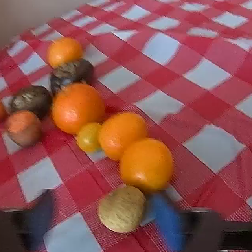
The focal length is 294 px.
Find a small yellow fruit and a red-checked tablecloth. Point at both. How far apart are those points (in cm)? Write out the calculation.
Small yellow fruit: at (89, 136), depth ≈ 21.1 cm
Red-checked tablecloth: at (241, 90), depth ≈ 21.9 cm
Offset in the image plane ≈ 12.8 cm
Depth offset = 21.9 - 21.1 = 0.8 cm
Straight-line distance = √(offset in the image plane² + depth offset²) = √(12.8² + 0.8²) = 12.8 cm
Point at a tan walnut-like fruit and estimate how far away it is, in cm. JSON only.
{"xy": [122, 209], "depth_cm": 15.2}
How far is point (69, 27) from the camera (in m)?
0.431
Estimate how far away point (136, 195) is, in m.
0.157
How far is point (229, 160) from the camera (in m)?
0.177
